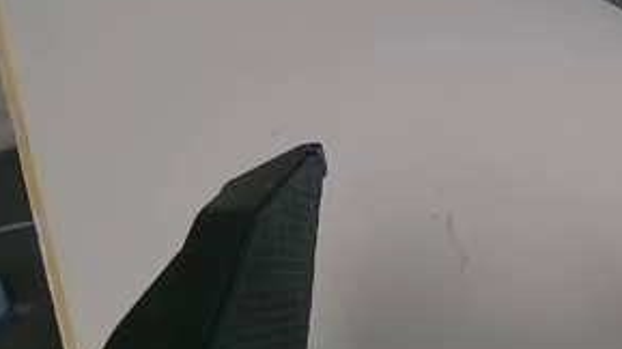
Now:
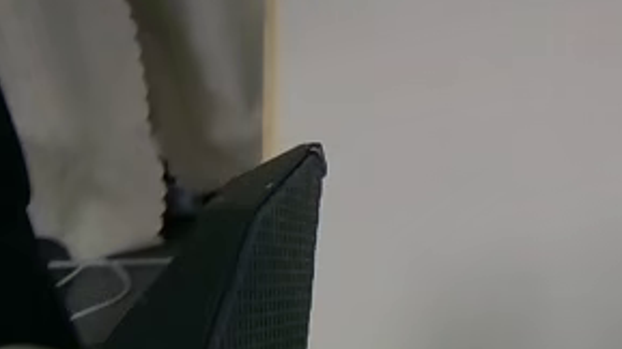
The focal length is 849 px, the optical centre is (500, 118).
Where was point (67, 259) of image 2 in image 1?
out of view
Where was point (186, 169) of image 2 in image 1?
out of view
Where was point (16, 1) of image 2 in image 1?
out of view
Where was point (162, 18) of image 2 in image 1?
out of view
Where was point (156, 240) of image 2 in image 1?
out of view
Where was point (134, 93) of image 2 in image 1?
out of view
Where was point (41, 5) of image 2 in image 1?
out of view
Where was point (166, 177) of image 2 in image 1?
out of view
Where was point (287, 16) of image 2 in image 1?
out of view
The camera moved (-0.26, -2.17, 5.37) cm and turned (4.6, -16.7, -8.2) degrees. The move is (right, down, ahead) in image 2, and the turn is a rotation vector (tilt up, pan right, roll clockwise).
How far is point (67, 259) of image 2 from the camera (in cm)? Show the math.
Same point in image 1: out of view, so can't triangulate
Depth by eye ≈ 136.1 cm
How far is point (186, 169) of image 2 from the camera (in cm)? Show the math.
Same point in image 1: out of view, so can't triangulate
Depth by eye ≈ 145.0 cm
